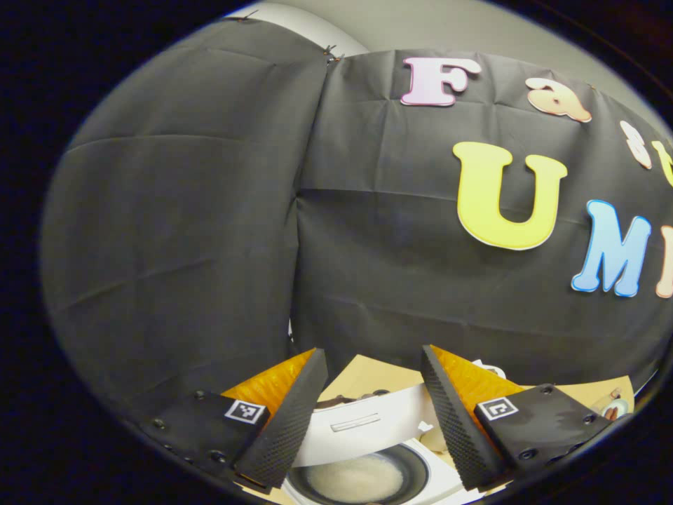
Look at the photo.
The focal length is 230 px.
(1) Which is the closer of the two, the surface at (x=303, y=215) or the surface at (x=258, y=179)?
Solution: surface at (x=258, y=179)
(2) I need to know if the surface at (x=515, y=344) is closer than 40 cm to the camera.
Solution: no
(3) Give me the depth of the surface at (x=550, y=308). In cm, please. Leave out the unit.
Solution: 41.2
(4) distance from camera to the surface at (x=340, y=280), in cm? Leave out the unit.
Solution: 74.3
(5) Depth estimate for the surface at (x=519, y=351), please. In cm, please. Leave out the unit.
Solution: 46.9
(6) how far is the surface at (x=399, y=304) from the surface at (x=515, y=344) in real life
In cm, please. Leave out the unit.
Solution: 42.9
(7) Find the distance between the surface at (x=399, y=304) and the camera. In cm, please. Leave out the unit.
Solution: 65.7
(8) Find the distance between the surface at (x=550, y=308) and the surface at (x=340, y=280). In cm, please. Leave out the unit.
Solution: 70.4
